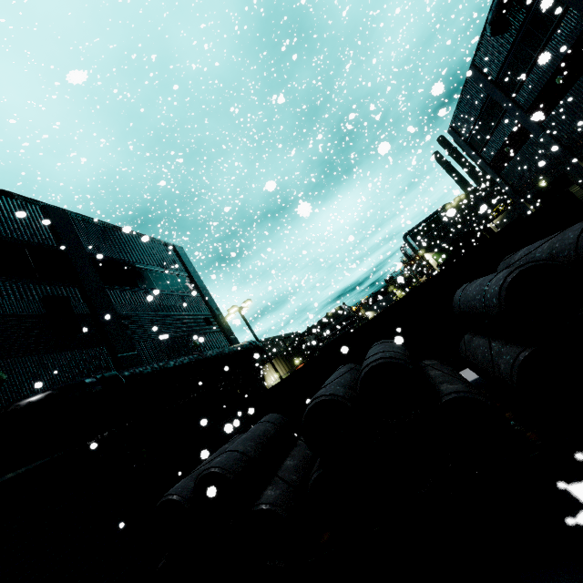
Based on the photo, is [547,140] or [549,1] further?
[547,140]

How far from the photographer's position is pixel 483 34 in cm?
1998

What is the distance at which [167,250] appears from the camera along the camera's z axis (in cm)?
1920

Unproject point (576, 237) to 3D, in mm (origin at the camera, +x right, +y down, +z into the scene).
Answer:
(3038, -579, 3111)

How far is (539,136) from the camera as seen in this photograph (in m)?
21.3

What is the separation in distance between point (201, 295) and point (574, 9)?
82.3 feet

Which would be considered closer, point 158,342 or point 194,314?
point 158,342

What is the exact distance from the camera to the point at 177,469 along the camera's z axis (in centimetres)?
979

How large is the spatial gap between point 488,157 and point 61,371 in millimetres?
35854

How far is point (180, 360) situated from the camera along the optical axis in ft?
37.2

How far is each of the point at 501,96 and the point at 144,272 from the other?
28.1 metres

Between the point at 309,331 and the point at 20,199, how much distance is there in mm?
68747

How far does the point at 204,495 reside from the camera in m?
4.42

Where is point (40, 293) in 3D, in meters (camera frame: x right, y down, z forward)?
(-8.56, 0.08, 9.94)

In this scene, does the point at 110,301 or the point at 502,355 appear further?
the point at 110,301

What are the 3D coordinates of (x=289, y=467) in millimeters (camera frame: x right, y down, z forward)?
(-38, 2912, 4816)

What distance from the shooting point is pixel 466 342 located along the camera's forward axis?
5016 mm

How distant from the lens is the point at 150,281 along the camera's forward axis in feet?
51.8

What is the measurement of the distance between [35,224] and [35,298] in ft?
12.6

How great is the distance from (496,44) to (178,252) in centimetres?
2580

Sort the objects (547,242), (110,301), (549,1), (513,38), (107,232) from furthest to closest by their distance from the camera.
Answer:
1. (513,38)
2. (107,232)
3. (110,301)
4. (547,242)
5. (549,1)

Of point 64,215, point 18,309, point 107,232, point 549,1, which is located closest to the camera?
point 549,1

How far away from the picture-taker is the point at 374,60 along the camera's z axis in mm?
5965
